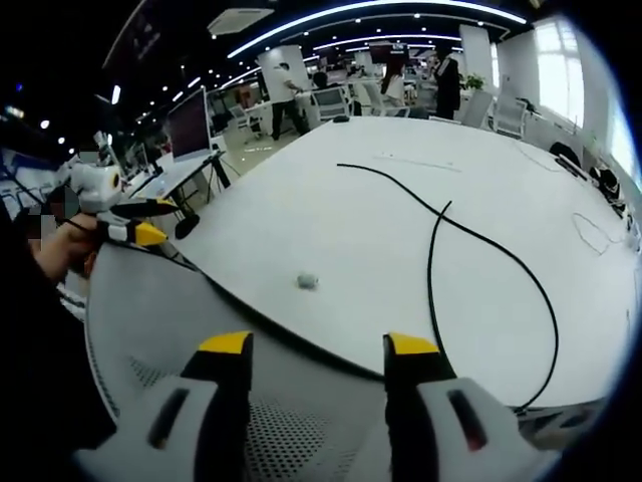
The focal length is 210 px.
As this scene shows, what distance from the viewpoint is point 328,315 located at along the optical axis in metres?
0.296

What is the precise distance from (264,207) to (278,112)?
3.988m

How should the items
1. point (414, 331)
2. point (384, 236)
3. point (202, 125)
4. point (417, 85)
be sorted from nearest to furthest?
point (414, 331) < point (384, 236) < point (202, 125) < point (417, 85)

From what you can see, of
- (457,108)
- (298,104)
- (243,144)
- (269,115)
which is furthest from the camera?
(243,144)

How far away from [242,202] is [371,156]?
44.3 cm

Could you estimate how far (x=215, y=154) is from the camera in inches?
23.94

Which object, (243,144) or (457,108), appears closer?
(457,108)

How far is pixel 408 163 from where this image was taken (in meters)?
0.571

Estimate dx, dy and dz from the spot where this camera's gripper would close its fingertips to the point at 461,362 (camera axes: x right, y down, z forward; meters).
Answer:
(0.180, 0.092, 0.070)

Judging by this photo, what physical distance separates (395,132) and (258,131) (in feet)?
15.121

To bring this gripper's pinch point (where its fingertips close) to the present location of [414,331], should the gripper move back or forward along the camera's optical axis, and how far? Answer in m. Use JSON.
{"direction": "forward", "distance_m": 0.122}

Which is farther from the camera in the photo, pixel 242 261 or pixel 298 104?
pixel 298 104

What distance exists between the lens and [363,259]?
0.356 meters

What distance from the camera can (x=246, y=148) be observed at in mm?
4170

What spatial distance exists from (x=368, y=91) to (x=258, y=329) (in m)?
2.925

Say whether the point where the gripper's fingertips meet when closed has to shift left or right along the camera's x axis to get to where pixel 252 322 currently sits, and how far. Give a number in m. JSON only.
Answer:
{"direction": "left", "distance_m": 0.116}

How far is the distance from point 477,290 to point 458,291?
36mm

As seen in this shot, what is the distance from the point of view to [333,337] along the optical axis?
27.0cm

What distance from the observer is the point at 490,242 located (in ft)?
1.011

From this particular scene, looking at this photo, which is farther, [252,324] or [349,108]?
[349,108]

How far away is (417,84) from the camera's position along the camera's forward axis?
2.204 metres

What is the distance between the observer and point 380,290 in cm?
30.6

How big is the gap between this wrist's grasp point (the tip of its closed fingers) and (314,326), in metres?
0.173

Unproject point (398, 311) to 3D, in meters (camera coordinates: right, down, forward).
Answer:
(0.112, 0.097, 0.274)

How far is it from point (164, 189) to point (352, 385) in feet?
2.293

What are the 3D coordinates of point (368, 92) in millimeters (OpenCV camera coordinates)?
(640, -1972, 2211)

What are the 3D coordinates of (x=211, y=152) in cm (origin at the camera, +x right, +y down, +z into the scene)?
(-36.4, -30.5, 59.5)
